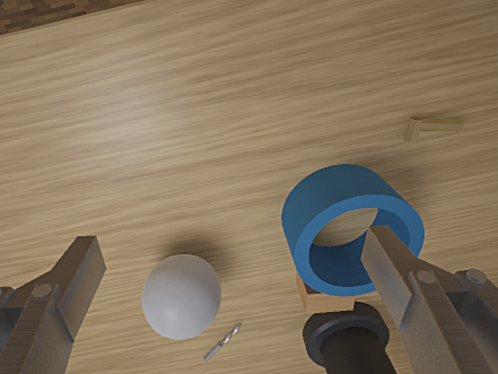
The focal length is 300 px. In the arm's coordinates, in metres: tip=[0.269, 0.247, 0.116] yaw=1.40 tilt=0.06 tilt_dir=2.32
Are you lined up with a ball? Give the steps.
Ball: at (181, 296)
Where the gripper would land: (223, 135)
Gap right in the picture ≈ -0.038 m
Gap up in the picture ≈ -0.106 m
Picture right, in the arm's axes = (cos(yaw), sin(yaw)) = (cos(1.40), sin(1.40)) = (0.170, 0.985)
Picture up, in the arm's axes = (-sin(yaw), cos(yaw)) = (-0.985, 0.170)
Move = gap right × picture right + gap up × picture up = -0.038 × (0.170, 0.985) + (-0.106) × (-0.985, 0.170) = (0.098, -0.055) m
New position = tip + move = (0.269, 0.247) + (0.098, -0.055) = (0.367, 0.192) m
Length of the move = √(0.098² + (-0.055)²) = 0.112 m
Lined up (within 0.02 m)? 0.112 ≥ 0.02, so no
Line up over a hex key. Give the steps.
Hex key: at (430, 125)
Where the gripper would land: (223, 135)
Gap right in the picture ≈ 0.157 m
Gap up in the picture ≈ 0.003 m
Picture right, in the arm's axes = (cos(yaw), sin(yaw)) = (cos(1.40), sin(1.40)) = (0.170, 0.985)
Picture up, in the arm's axes = (-sin(yaw), cos(yaw)) = (-0.985, 0.170)
Move = gap right × picture right + gap up × picture up = 0.157 × (0.170, 0.985) + 0.003 × (-0.985, 0.170) = (0.024, 0.155) m
New position = tip + move = (0.269, 0.247) + (0.024, 0.155) = (0.293, 0.402) m
Length of the move = √(0.024² + 0.155²) = 0.157 m
Lined up before moving (within 0.02 m)? 0.157 ≥ 0.02, so no
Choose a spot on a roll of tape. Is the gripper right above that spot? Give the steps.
Roll of tape: at (333, 200)
Where the gripper would land: (223, 135)
Gap right in the picture ≈ 0.074 m
Gap up in the picture ≈ -0.036 m
Picture right, in the arm's axes = (cos(yaw), sin(yaw)) = (cos(1.40), sin(1.40)) = (0.170, 0.985)
Picture up, in the arm's axes = (-sin(yaw), cos(yaw)) = (-0.985, 0.170)
Move = gap right × picture right + gap up × picture up = 0.074 × (0.170, 0.985) + (-0.036) × (-0.985, 0.170) = (0.048, 0.067) m
New position = tip + move = (0.269, 0.247) + (0.048, 0.067) = (0.317, 0.314) m
Length of the move = √(0.048² + 0.067²) = 0.082 m
Lined up (within 0.02 m)? 0.082 ≥ 0.02, so no
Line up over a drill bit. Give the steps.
Drill bit: at (221, 342)
Where the gripper would land: (223, 135)
Gap right in the picture ≈ -0.010 m
Gap up in the picture ≈ -0.239 m
Picture right, in the arm's axes = (cos(yaw), sin(yaw)) = (cos(1.40), sin(1.40)) = (0.170, 0.985)
Picture up, in the arm's axes = (-sin(yaw), cos(yaw)) = (-0.985, 0.170)
Move = gap right × picture right + gap up × picture up = -0.010 × (0.170, 0.985) + (-0.239) × (-0.985, 0.170) = (0.234, -0.050) m
New position = tip + move = (0.269, 0.247) + (0.234, -0.050) = (0.503, 0.197) m
Length of the move = √(0.234² + (-0.050)²) = 0.239 m
Lined up before moving (within 0.02 m)? 0.239 ≥ 0.02, so no
